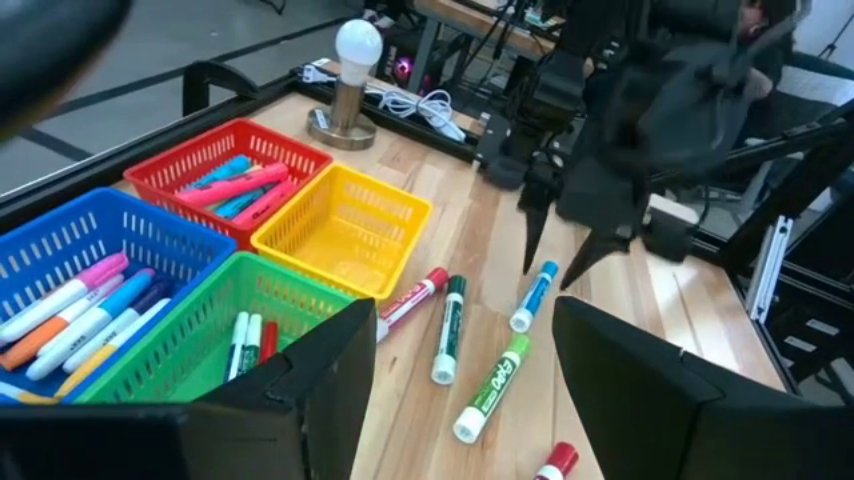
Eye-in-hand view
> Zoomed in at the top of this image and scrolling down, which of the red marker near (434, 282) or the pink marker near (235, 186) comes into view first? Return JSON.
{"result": "the pink marker"}
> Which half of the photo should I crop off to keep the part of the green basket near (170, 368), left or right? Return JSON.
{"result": "right"}
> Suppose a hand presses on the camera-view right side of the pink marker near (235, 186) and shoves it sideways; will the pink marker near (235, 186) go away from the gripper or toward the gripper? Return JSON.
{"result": "away from the gripper"}
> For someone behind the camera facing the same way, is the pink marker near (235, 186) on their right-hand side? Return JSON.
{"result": "no"}
